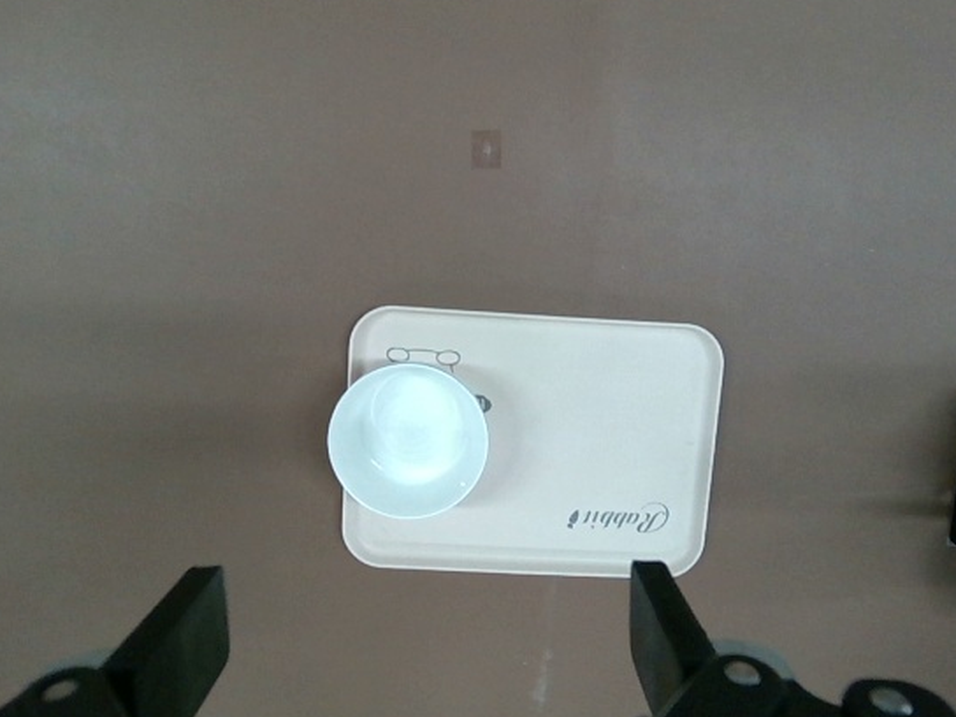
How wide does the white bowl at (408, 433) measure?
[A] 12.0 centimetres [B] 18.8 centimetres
[A]
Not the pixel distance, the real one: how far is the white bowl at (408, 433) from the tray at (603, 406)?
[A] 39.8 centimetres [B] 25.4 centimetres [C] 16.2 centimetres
[C]
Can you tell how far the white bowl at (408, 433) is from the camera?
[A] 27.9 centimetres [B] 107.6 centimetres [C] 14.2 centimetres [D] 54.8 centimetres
[D]
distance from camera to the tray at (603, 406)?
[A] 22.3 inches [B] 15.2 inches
[A]
